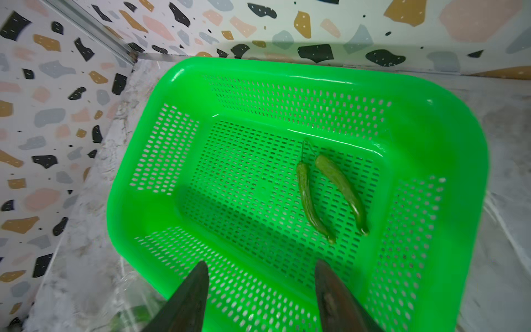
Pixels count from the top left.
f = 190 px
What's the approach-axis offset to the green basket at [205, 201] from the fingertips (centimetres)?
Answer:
19.4
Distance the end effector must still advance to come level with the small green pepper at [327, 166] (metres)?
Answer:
0.158
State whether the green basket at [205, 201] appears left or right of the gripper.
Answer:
left
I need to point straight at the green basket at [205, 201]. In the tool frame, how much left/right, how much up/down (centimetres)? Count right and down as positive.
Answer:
-9.8, 10.5
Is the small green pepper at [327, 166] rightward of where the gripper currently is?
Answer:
Yes.
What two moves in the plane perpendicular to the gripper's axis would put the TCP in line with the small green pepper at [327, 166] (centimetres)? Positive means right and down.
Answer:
8.5, 2.4
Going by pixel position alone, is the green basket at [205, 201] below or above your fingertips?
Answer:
Above.
